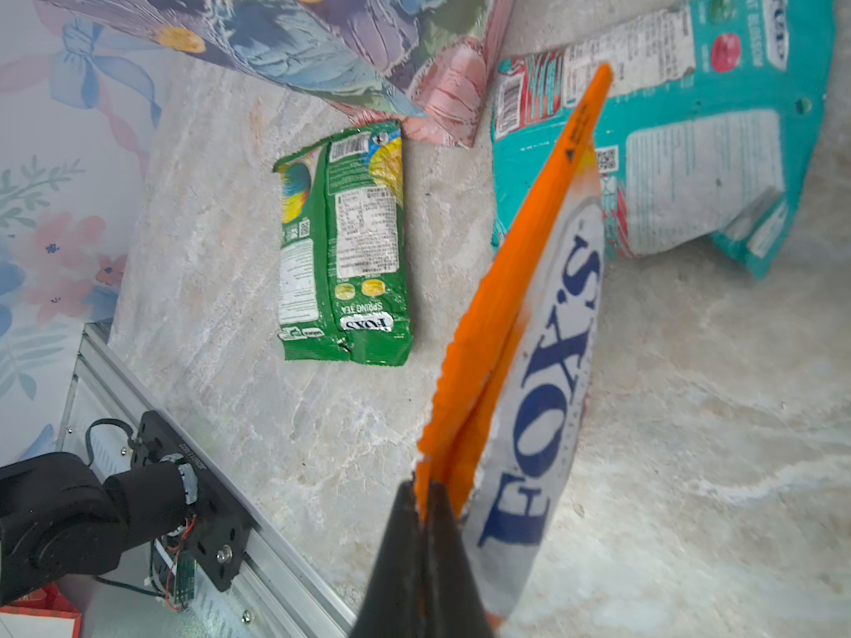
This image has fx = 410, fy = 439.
Prompt: Is it accurate to tell a viewer of this photo that the teal pouch at (708, 131) sits on the right side of the green pouch at (341, 280)?
Response: Yes.

Prompt: To help a person at the camera spot the green pouch at (341, 280), should I tell them it's left or right of the teal pouch at (708, 131)?
Response: Left.

Prompt: For a loop over y counting up from 0 in top-left-origin pixel coordinates, which is reached first, the teal pouch at (708, 131) or the green pouch at (341, 280)?
Response: The teal pouch.

Prompt: Which fits the blank to make this false, closer to or farther from: 'the teal pouch at (708, 131) is ___ the camera than the green pouch at (341, 280)'?
Response: Farther from.

